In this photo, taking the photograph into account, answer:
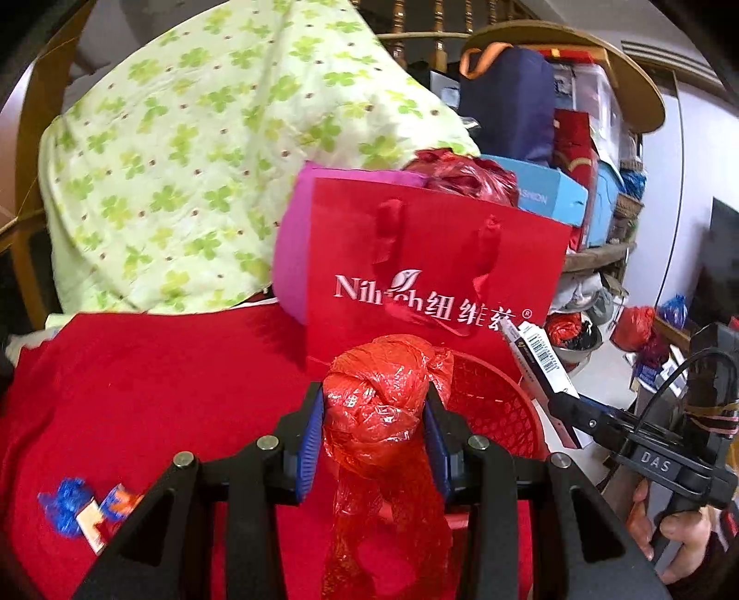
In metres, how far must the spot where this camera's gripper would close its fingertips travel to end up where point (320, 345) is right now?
0.326

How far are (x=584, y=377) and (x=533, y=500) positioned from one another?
1506 millimetres

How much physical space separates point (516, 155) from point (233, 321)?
79.3 cm

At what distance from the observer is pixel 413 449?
10.6cm

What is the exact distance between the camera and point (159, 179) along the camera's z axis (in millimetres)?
653

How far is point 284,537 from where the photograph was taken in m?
0.241

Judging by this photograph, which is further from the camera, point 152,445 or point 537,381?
point 152,445

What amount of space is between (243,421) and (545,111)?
0.941 meters

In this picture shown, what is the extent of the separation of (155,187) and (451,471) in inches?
40.79

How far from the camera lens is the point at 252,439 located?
359 mm

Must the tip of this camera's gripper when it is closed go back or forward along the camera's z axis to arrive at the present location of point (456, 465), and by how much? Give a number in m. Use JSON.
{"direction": "back", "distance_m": 0.060}

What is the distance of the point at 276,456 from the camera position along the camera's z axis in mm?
72

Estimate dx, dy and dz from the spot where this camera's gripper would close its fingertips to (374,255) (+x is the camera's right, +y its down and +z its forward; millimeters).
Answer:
(7, -113, 223)

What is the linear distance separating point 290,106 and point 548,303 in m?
0.745

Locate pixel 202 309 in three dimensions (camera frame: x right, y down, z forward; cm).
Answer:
(-48.0, -2.1, 71.8)

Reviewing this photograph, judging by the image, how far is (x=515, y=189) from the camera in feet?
1.424

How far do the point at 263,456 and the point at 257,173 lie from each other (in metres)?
0.876

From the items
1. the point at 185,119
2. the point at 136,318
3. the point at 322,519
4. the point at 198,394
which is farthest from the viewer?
the point at 185,119

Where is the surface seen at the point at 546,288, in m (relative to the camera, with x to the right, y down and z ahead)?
(0.230, -0.037, 0.316)

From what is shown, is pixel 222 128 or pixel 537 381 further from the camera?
pixel 222 128

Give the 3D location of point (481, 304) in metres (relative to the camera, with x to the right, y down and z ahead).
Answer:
(0.147, -0.016, 0.352)

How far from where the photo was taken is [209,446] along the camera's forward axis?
13.22 inches

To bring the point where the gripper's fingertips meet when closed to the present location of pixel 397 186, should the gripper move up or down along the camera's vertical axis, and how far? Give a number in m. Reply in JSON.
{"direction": "up", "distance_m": 0.191}

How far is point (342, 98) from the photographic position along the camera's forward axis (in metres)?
0.530

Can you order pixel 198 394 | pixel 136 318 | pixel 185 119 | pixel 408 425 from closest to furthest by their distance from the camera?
1. pixel 408 425
2. pixel 198 394
3. pixel 136 318
4. pixel 185 119

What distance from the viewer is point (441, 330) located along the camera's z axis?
0.382 metres

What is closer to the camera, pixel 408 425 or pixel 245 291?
pixel 408 425
